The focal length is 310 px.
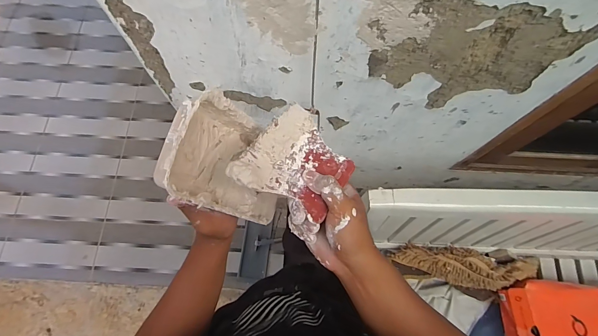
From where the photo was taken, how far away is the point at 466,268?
861 mm

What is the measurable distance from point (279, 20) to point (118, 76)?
1654 mm

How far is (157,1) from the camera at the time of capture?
418 millimetres

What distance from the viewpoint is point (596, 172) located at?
0.981m

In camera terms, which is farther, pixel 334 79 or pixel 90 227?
pixel 90 227

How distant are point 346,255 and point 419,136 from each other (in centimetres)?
53.7

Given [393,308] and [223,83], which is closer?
[393,308]

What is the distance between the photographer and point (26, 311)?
142.4 cm

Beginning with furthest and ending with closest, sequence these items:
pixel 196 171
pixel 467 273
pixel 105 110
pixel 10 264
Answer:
pixel 105 110
pixel 10 264
pixel 467 273
pixel 196 171

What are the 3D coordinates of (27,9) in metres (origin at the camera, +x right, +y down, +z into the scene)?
(-1.775, -1.038, 2.028)

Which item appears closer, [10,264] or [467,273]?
[467,273]

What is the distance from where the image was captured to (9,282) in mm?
1450

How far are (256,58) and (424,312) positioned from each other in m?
0.443

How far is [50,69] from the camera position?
175.4 centimetres

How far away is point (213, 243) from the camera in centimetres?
37.8

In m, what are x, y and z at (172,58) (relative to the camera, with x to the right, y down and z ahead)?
(-0.214, -0.186, 0.526)

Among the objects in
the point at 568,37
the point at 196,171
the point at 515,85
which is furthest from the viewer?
the point at 515,85

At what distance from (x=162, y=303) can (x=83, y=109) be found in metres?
1.666

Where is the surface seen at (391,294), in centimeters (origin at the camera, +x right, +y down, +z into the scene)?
(10.2, 13.9, 34.1)

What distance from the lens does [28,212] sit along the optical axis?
1.487m

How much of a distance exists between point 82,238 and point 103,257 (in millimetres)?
142

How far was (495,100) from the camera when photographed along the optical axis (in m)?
0.613

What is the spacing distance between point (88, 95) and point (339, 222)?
6.049ft
